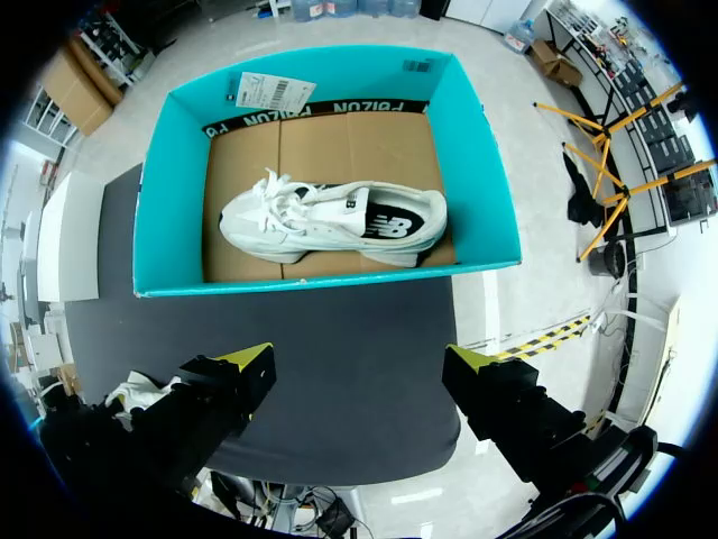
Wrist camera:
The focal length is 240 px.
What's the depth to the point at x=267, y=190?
The point at x=267, y=190 sits 24.5 cm from the camera.
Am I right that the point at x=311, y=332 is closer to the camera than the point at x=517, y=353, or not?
yes
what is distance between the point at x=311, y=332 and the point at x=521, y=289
A string stretched from the point at x=311, y=332 to the point at x=521, y=289 would measure 127.6 cm.
